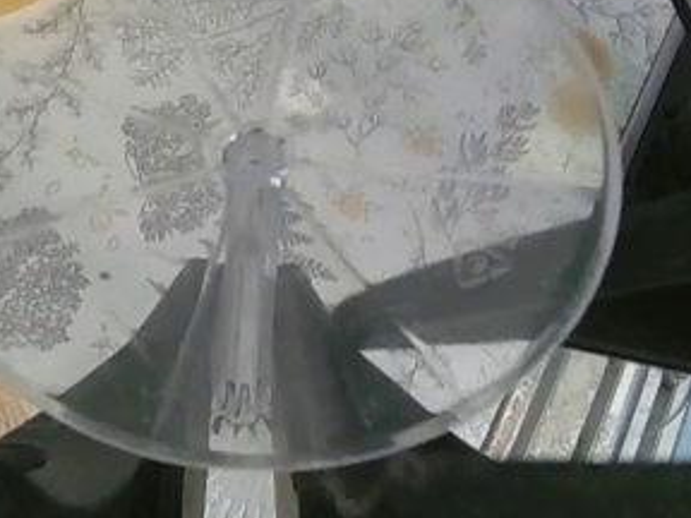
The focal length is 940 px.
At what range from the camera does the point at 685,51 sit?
22.70 inches

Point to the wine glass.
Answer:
[253,169]

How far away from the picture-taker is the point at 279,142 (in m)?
0.09

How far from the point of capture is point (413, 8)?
0.292 ft

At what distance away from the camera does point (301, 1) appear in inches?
3.58

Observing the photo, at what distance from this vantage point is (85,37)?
85mm

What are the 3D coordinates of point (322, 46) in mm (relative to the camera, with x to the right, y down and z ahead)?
(-2, -21, 91)

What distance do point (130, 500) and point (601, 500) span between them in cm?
2.0

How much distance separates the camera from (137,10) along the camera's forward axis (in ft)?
0.29

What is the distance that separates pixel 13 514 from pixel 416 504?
0.57 inches

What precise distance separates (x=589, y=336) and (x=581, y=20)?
1.550 feet

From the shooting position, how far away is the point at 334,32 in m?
0.09

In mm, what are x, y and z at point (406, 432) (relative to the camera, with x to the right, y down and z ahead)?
(5, 15, 85)

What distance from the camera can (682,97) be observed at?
0.56 metres
